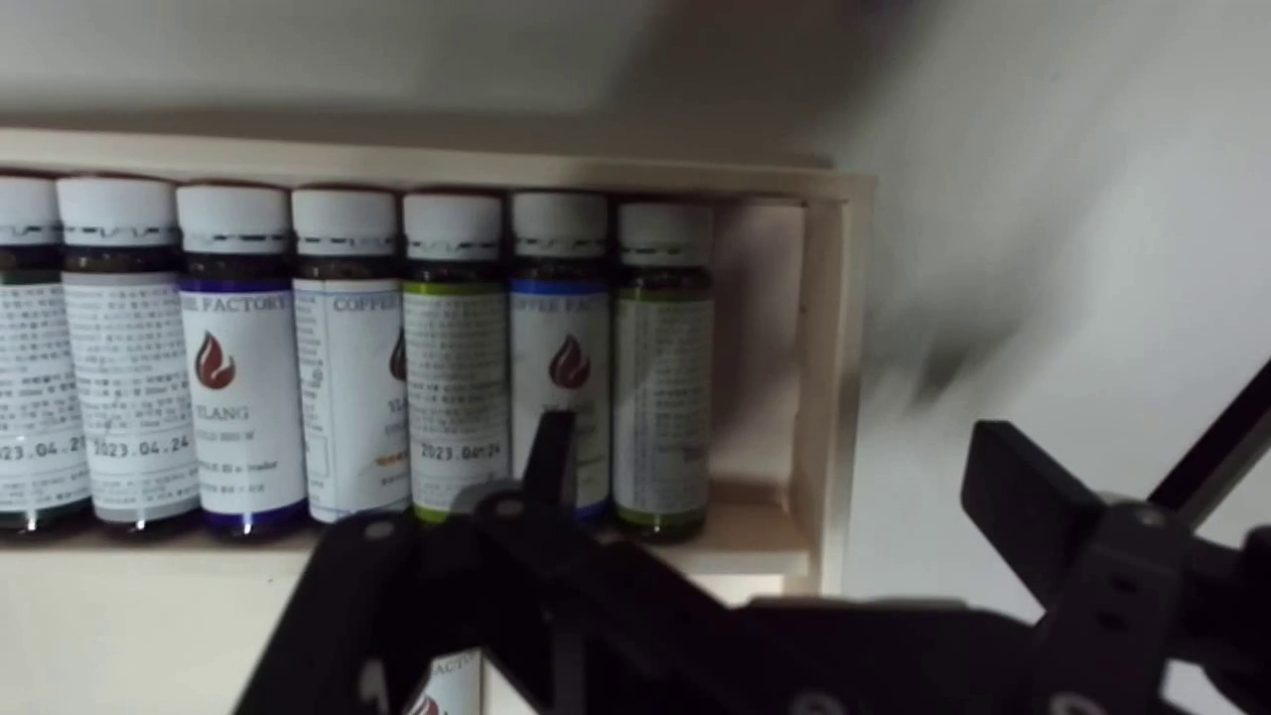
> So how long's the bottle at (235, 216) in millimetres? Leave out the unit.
77
